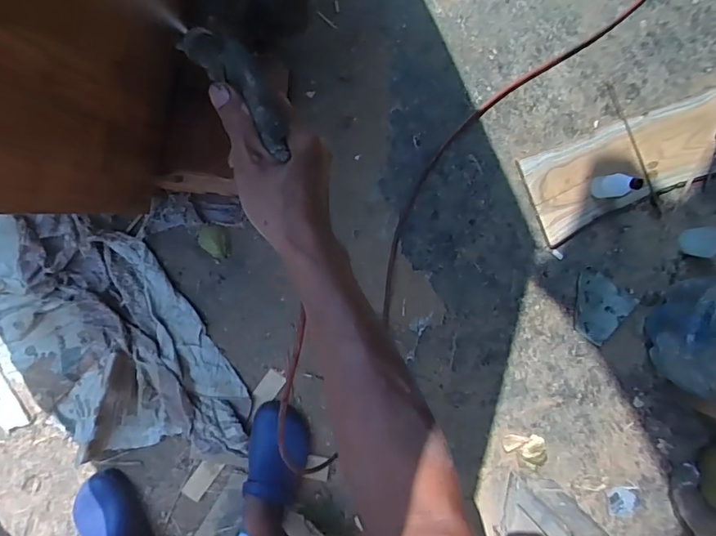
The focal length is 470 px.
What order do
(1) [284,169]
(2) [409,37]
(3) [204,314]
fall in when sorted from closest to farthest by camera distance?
(1) [284,169]
(2) [409,37]
(3) [204,314]

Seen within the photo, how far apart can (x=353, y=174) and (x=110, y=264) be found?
49.9 cm

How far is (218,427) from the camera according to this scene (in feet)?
3.110

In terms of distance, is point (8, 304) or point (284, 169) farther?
point (8, 304)

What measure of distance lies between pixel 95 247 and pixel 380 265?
54.3cm

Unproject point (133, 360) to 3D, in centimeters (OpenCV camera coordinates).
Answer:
(-44.2, 18.3, 93.6)

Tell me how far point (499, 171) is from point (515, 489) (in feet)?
1.921

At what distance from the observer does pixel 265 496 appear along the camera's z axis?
90.2 cm

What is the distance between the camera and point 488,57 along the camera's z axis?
88.6 cm

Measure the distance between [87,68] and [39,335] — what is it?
22.54 inches

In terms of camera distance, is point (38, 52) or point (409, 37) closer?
point (38, 52)

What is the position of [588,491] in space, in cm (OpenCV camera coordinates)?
(48.8, 47.3, 100.4)

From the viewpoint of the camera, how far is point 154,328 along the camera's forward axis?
0.941 meters

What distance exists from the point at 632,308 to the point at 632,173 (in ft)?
0.885

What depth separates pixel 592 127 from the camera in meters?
0.937

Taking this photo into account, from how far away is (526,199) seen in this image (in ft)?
3.020

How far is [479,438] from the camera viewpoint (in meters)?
0.950

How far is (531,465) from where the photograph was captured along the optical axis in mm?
972

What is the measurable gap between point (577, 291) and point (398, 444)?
718mm

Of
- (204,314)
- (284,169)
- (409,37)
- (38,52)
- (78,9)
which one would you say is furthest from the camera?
(204,314)

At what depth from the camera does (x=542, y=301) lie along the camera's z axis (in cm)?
95.6

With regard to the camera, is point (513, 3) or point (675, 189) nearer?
point (513, 3)

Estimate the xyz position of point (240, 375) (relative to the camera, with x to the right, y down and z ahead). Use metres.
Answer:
(-0.243, 0.222, 0.980)
